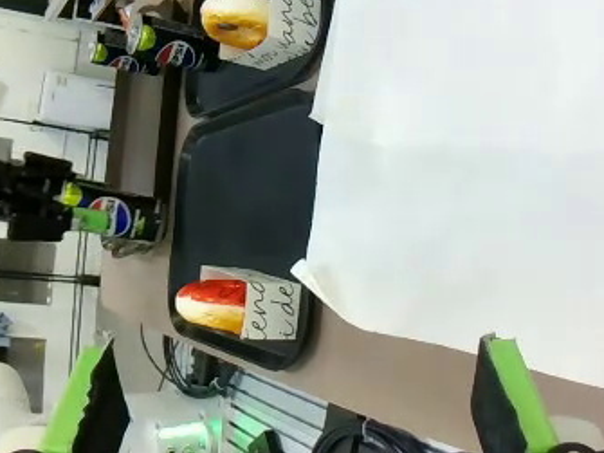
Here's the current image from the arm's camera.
The spot at pixel (588, 103) — depth? No need to be exact.
=> 0.32m
which is deeper the spot at pixel (413, 0) or the spot at pixel (363, 336)
=> the spot at pixel (363, 336)
Which is nearer in depth, the spot at pixel (514, 325) or the spot at pixel (80, 204)?
=> the spot at pixel (514, 325)
